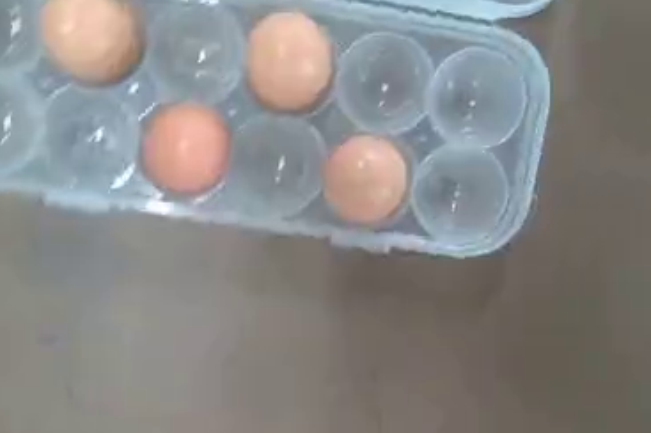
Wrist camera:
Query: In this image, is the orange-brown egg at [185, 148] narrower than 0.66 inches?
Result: no
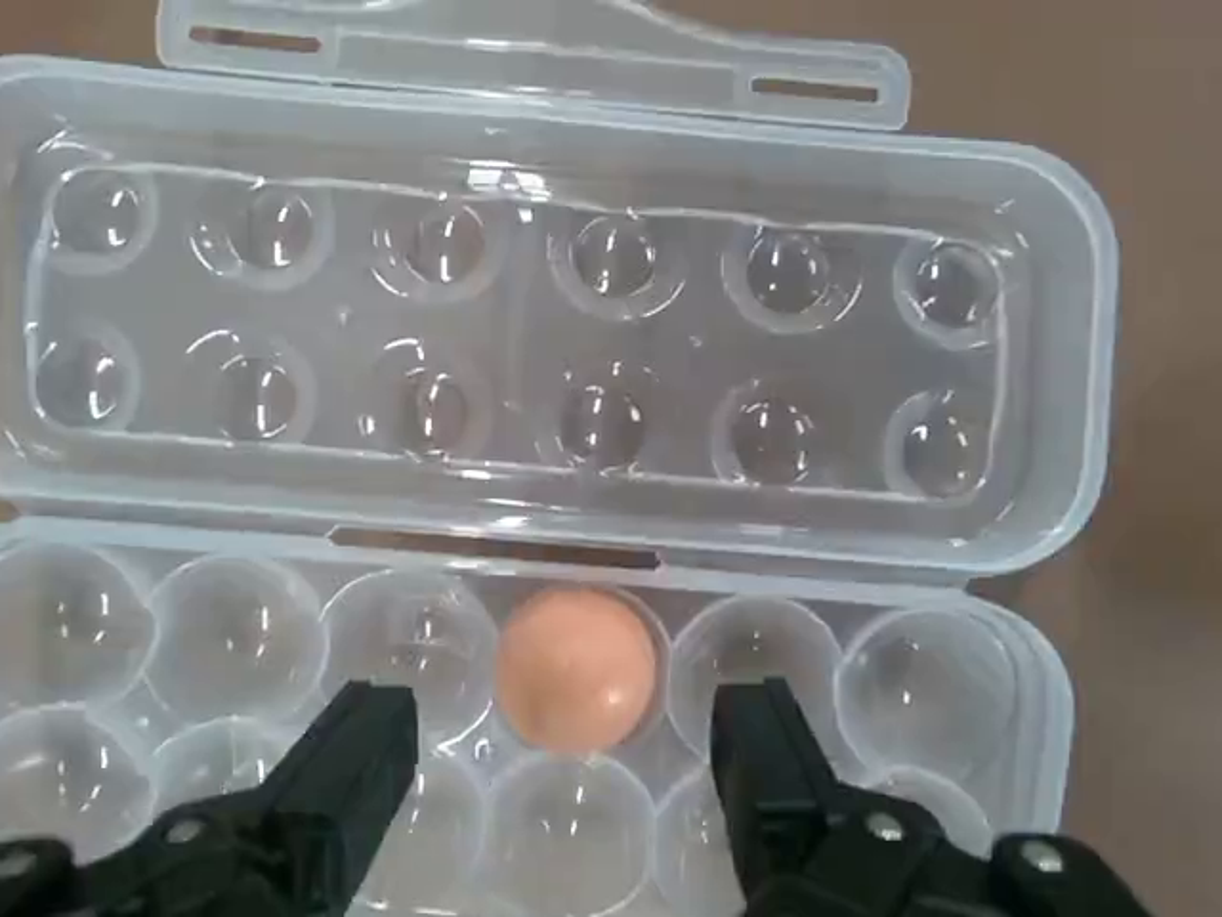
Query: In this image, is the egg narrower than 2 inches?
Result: yes
